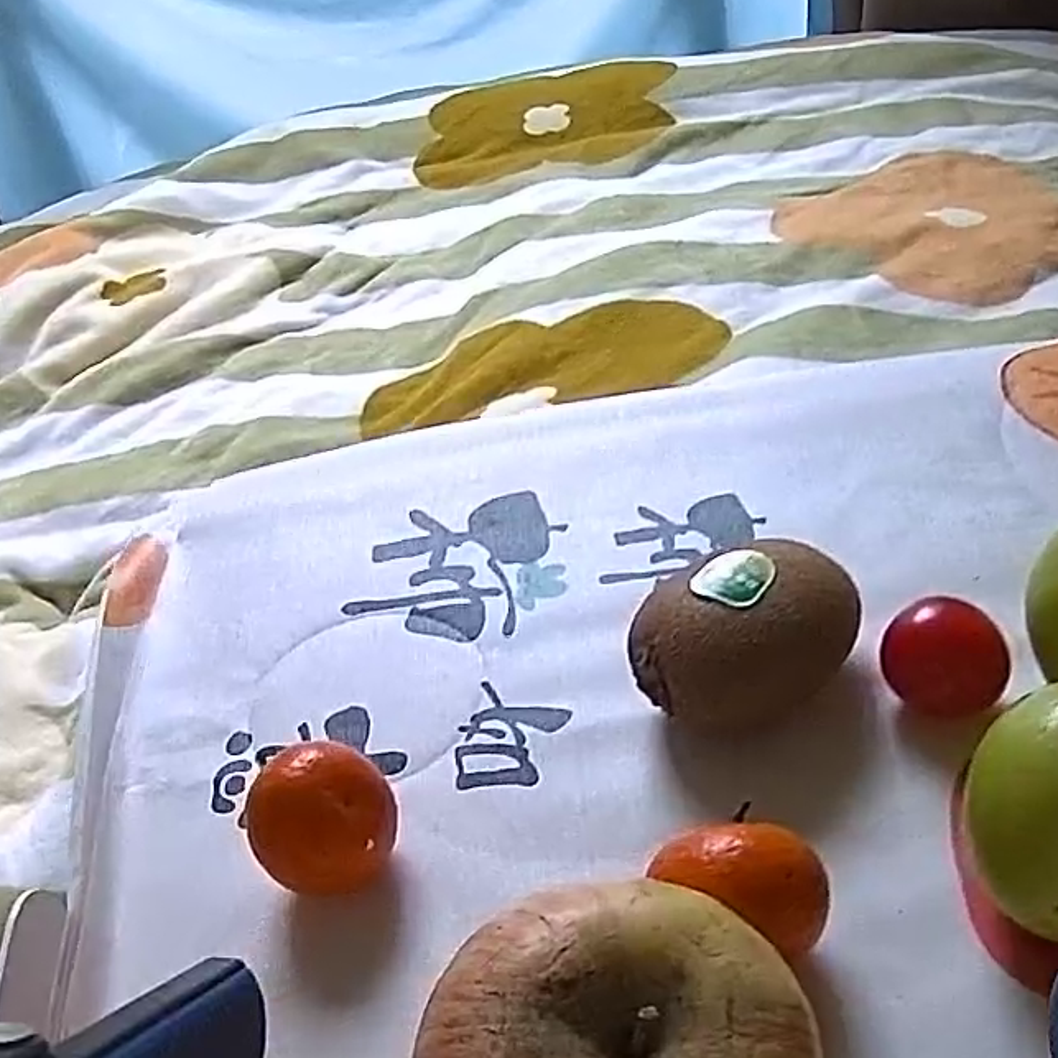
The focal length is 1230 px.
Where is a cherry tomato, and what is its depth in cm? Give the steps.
Pixel: (943, 655)
Endpoints: (897, 698), (993, 620)
Size in the image = √((993 - 897)² + (698 - 620)²) = 124 px
Real size ≈ 3.1 cm
Depth = focal length · real size / size in the image = 1230 · 3.1 / 124 = 30.8 cm
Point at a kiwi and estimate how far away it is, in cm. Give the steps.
Pixel: (746, 631)
Endpoints: (640, 690), (858, 587)
Size in the image = √((858 - 640)² + (690 - 587)²) = 241 px
Real size ≈ 6.1 cm
Depth = focal length · real size / size in the image = 1230 · 6.1 / 241 = 31.1 cm
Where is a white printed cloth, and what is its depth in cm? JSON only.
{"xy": [844, 469], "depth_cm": 38.9}
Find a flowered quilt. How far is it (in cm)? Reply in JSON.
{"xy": [515, 206], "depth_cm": 101.5}
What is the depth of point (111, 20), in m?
1.312
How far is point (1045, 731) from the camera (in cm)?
24.0
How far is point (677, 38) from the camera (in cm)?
149.7
